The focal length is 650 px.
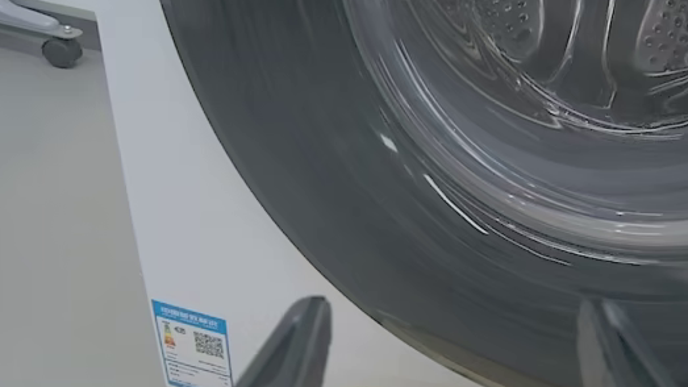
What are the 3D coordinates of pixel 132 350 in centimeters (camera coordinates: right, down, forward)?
(-20.6, 15.7, 67.4)

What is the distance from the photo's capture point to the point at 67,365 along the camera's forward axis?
659 mm

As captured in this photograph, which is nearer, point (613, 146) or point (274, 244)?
point (613, 146)

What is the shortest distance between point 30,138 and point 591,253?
0.874 m

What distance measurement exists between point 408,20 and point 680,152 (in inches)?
6.91

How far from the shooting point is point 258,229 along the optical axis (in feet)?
1.510

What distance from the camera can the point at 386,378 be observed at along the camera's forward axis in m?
0.498

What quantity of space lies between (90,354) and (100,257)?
14.9cm

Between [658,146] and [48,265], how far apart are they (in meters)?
0.667

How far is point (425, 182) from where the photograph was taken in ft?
1.238

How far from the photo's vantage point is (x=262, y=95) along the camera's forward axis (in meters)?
0.372

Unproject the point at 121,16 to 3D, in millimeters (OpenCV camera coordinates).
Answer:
(-127, -103, 406)

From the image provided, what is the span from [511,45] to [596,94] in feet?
0.196

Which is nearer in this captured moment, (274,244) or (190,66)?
(190,66)

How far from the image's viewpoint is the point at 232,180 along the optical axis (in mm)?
445

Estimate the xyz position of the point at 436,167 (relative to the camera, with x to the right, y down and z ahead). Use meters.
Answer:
(0.055, -0.015, 0.381)

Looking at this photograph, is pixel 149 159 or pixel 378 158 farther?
pixel 149 159

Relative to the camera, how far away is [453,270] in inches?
14.74

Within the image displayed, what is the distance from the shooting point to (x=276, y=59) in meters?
0.361

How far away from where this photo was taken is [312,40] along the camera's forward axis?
35.7cm

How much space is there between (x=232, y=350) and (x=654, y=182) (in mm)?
355
